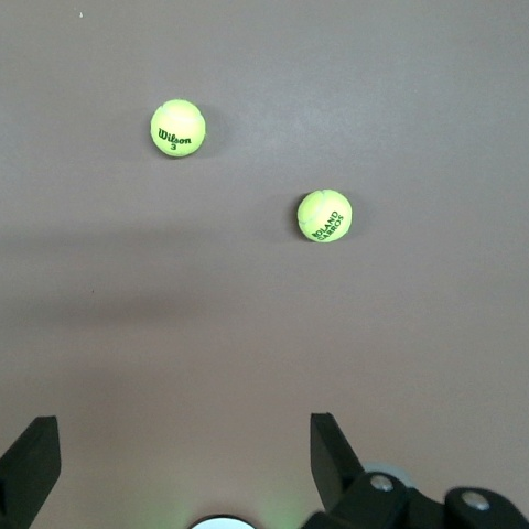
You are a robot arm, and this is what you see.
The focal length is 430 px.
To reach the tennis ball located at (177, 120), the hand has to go left.
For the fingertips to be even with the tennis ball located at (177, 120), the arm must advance 0.366 m.
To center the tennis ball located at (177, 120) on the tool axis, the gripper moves 0.028 m left and 0.191 m up.
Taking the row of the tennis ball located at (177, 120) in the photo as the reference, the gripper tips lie below it.
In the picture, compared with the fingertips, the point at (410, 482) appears lower.
